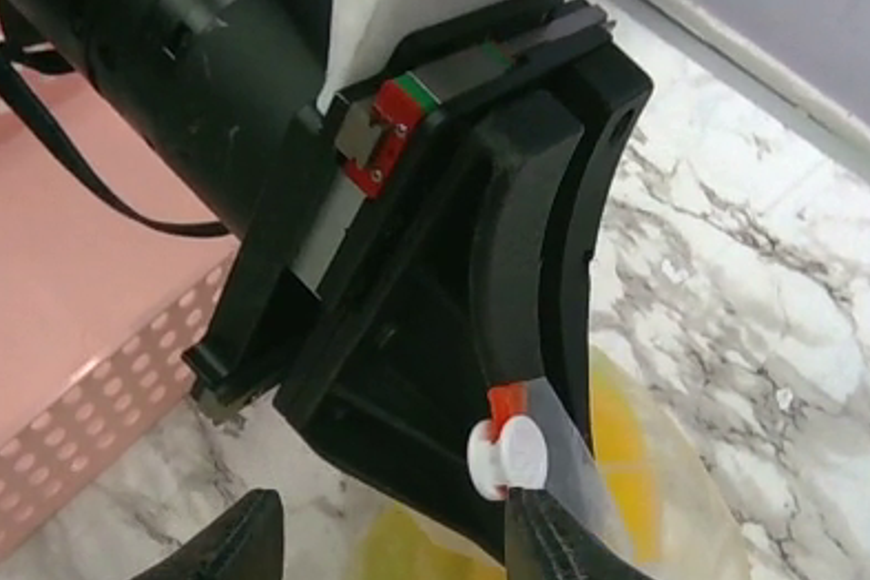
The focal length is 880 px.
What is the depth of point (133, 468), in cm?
39.7
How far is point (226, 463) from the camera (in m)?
0.399
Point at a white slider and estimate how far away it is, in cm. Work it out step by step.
Location: (505, 465)
Edges: (468, 464), (547, 452)
Apparent span = √((547 − 468)² + (464 − 452)²) = 80 px
Actual span ≈ 1.6 cm
Depth = focal length × actual span / apparent span = 880 × 1.6 / 80 = 17.6 cm
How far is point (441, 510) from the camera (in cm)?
20.8
